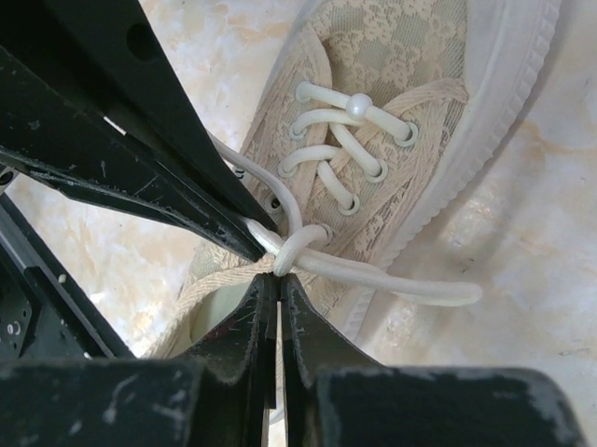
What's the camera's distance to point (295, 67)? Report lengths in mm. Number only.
166
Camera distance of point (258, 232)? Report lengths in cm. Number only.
14
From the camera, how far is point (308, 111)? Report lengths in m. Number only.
0.16
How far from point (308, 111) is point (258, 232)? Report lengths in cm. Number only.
5
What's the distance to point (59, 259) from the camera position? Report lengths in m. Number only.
0.36
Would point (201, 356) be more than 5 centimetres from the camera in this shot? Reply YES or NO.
YES
